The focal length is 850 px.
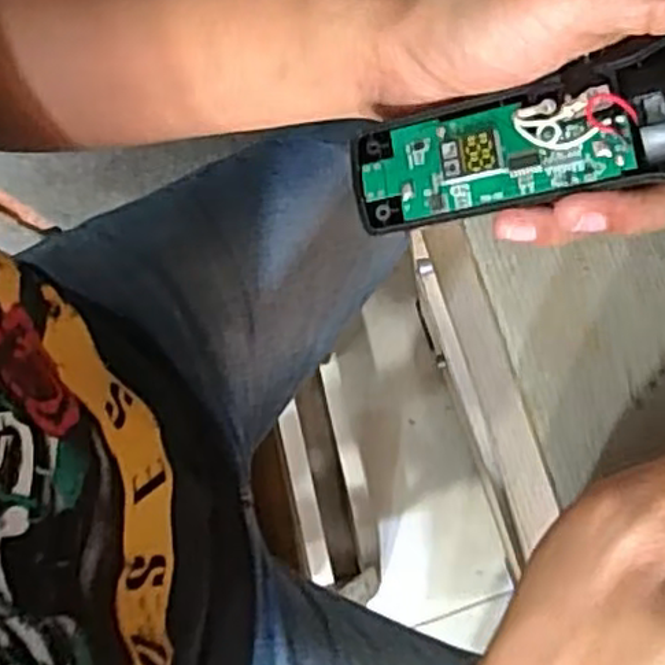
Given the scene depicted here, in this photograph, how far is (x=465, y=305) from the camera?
555 millimetres

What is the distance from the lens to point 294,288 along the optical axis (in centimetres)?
63.5

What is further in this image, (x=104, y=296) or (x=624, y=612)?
(x=104, y=296)

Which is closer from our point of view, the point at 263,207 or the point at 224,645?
the point at 224,645

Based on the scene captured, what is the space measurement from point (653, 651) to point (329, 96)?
191mm

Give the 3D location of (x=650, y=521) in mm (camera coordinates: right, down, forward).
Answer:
(75, 43, 203)

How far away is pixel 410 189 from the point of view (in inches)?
10.30

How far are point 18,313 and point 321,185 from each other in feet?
1.108

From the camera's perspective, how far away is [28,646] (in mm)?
317

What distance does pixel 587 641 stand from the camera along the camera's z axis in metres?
0.209

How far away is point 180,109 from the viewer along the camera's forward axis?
32.9cm

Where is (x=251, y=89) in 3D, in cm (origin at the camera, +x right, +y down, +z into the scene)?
(-2.8, -8.7, 29.9)

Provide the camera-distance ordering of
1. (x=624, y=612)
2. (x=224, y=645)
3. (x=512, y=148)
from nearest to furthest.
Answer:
1. (x=624, y=612)
2. (x=512, y=148)
3. (x=224, y=645)

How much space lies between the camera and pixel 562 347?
0.921ft

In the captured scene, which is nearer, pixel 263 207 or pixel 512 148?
pixel 512 148

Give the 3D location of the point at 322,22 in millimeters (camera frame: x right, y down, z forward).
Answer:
(-3, -100, 264)

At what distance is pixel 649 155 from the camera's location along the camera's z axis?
22.6cm

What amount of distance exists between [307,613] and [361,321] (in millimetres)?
611

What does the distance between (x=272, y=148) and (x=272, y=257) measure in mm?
99

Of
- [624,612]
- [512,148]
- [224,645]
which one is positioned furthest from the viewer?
[224,645]

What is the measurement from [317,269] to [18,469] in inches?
13.82

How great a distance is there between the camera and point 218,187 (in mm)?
642

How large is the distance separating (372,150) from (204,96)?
0.265ft
